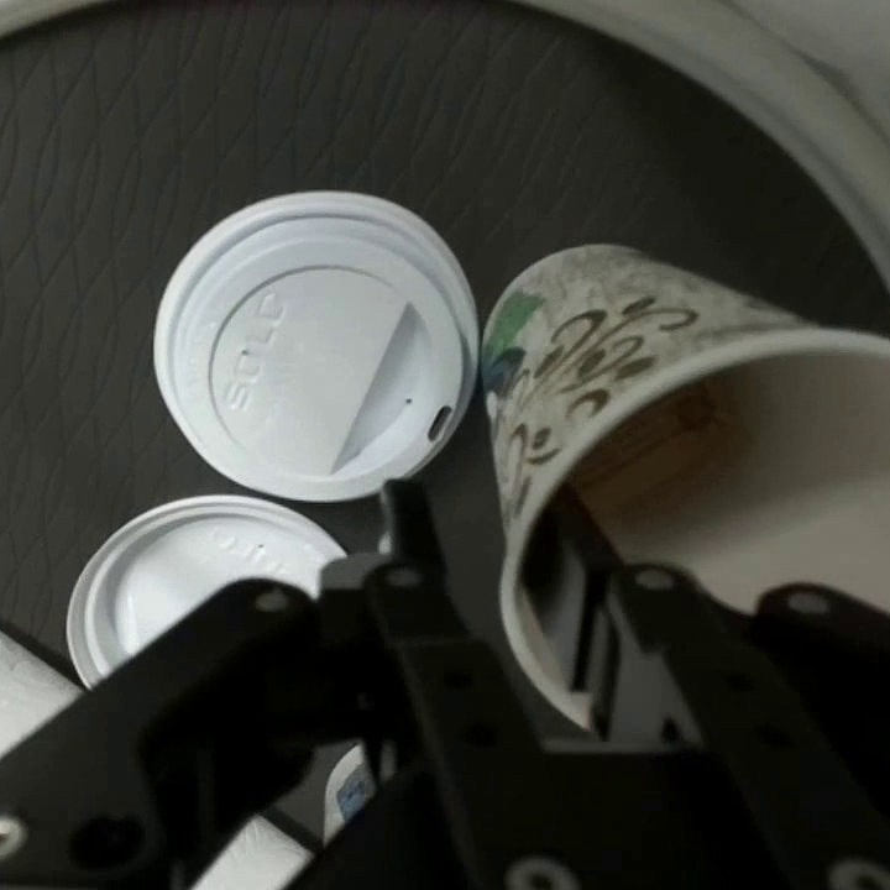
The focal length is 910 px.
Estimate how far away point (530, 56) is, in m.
0.228
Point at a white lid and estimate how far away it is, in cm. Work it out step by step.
Location: (319, 335)
Edges: (155, 347), (476, 347)
Apparent size = 476 - 155 = 321 px
Physical size ~ 8.8 cm
Distance = focal length * physical size / apparent size = 910 * 8.8 / 321 = 24.9 cm
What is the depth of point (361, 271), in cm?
23.7
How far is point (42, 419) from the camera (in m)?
0.264
